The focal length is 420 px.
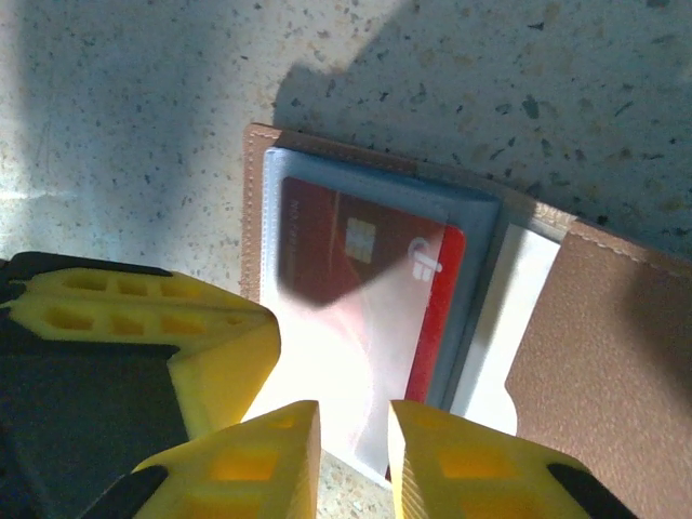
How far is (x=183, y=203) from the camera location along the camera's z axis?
173 millimetres

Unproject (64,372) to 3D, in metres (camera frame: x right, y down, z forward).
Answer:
(-0.055, 0.021, 0.081)

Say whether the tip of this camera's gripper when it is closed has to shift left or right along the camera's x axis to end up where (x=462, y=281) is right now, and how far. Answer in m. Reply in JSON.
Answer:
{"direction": "right", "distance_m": 0.025}

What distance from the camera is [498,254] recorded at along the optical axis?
0.335 ft

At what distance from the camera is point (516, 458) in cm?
6.5

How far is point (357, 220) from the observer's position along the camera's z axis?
4.24 inches

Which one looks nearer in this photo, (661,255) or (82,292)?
(661,255)

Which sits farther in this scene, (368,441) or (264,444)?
(368,441)

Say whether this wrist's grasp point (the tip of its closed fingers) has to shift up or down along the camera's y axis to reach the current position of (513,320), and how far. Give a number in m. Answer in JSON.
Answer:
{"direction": "up", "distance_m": 0.021}

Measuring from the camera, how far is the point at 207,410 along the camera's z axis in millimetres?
99

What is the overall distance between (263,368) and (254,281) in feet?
0.150

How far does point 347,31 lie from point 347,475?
0.156 m

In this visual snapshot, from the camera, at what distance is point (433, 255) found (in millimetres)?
98

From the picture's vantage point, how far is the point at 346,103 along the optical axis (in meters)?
0.118

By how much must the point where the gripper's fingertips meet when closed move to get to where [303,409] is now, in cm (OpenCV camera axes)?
(-1.0, -0.6, -1.0)

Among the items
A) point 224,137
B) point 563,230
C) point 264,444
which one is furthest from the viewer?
point 224,137

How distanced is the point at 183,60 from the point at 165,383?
11.5 cm

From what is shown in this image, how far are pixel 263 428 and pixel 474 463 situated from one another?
0.037 metres

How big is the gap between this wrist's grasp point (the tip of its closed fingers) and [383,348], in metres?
0.026

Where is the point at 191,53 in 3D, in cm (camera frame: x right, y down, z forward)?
(-5.4, -7.3, 14.5)

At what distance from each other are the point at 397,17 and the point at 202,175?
9.3 cm

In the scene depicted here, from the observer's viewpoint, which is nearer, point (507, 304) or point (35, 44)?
point (507, 304)

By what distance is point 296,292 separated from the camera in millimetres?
129

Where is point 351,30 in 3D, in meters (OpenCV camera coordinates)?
(0.001, -0.061, 0.110)

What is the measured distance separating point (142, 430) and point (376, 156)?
0.088 metres

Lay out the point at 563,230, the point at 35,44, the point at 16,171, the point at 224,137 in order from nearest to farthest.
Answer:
1. the point at 563,230
2. the point at 224,137
3. the point at 35,44
4. the point at 16,171

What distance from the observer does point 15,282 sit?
100 millimetres
